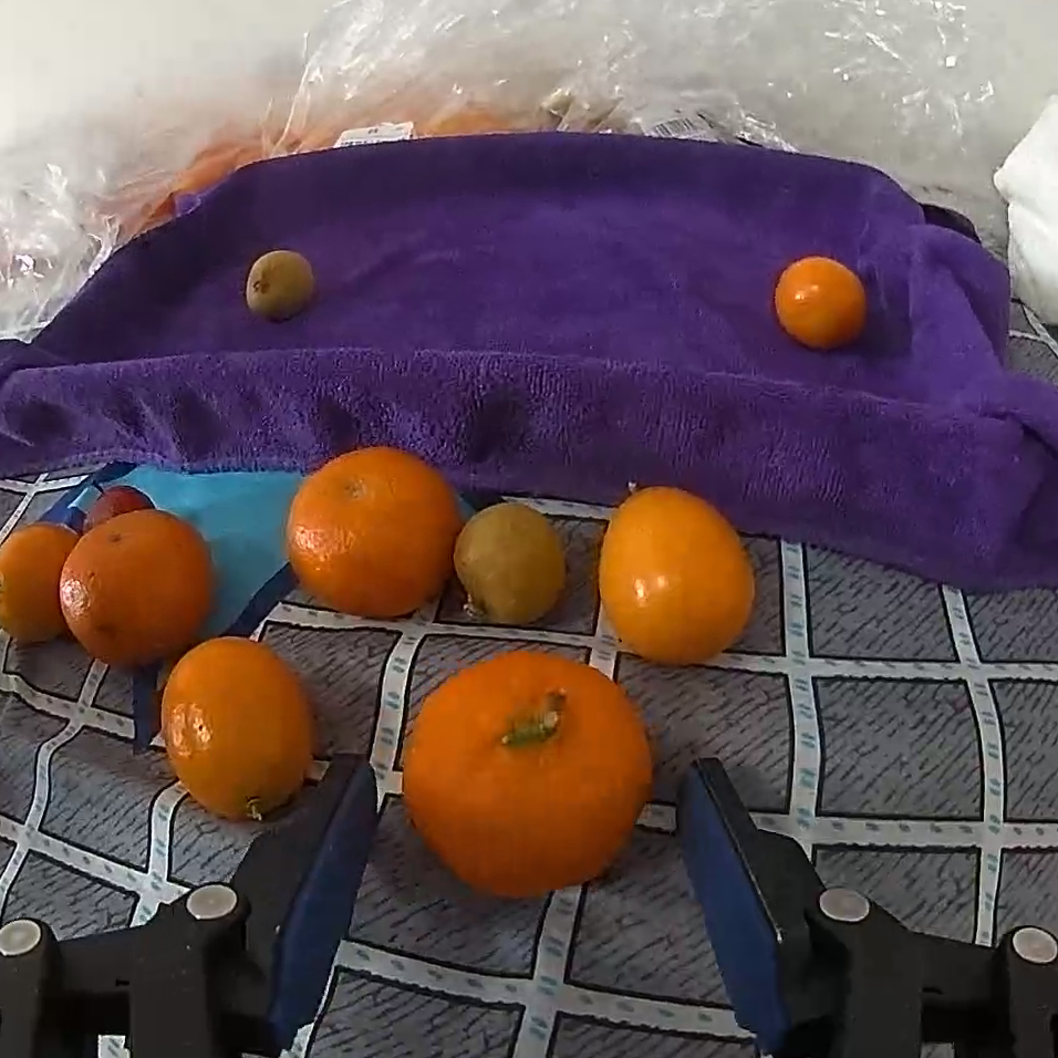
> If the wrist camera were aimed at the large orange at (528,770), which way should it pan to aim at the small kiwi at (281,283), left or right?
Left
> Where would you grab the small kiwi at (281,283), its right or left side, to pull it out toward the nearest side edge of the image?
Left
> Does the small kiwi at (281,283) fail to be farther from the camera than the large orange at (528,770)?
No
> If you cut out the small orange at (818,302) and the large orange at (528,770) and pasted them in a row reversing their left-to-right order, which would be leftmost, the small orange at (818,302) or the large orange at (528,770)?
The small orange
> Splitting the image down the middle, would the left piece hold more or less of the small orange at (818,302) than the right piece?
Less
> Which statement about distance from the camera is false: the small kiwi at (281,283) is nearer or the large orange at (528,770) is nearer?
The small kiwi is nearer
